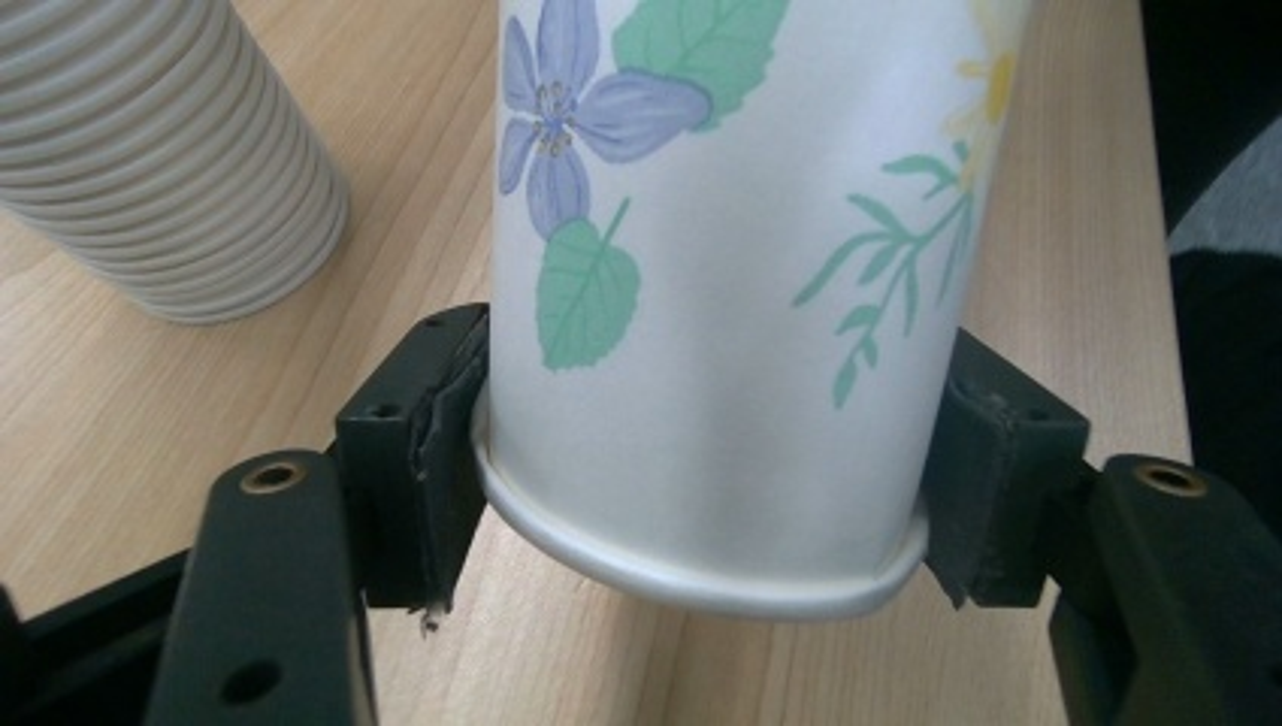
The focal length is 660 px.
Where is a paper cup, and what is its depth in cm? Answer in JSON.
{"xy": [751, 146], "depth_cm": 5.4}
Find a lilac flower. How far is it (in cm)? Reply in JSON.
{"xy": [624, 113], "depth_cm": 5.6}
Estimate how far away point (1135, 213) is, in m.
0.188
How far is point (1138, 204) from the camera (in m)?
0.189
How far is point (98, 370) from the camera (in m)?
0.185
